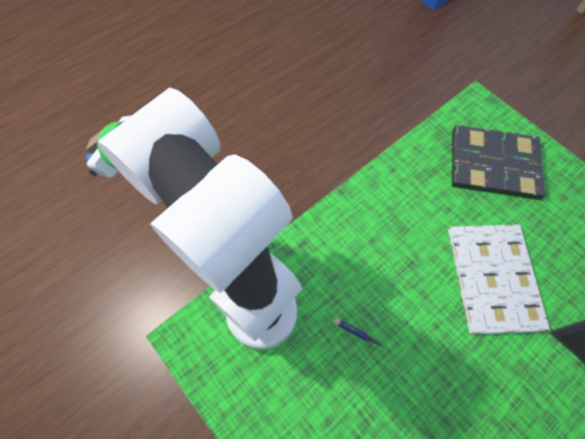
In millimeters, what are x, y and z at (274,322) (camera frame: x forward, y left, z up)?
(674, 29, -169)

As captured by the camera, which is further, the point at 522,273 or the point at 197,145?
the point at 522,273

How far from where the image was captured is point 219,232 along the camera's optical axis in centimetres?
36.0

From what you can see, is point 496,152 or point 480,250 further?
point 496,152

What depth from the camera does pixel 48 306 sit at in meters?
1.366

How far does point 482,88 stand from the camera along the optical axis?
3.136 feet

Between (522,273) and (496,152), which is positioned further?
(496,152)

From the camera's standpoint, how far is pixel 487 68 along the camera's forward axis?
5.922 feet

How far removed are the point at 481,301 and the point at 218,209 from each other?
569mm

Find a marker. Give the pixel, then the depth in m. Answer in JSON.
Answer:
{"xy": [355, 331], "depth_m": 0.711}

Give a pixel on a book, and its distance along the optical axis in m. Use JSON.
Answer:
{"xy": [497, 280], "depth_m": 0.747}

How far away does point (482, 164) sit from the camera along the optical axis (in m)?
0.843

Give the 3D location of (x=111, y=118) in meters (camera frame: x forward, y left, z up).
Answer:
(1.686, 0.733, 0.408)

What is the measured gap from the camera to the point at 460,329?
723 mm

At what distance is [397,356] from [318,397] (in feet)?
0.500

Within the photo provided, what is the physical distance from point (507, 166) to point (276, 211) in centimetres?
65.6

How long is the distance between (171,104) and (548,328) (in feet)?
2.332

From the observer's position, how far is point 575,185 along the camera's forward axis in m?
0.846

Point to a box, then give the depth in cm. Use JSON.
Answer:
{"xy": [497, 162], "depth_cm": 84.5}

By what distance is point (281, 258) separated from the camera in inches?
30.71
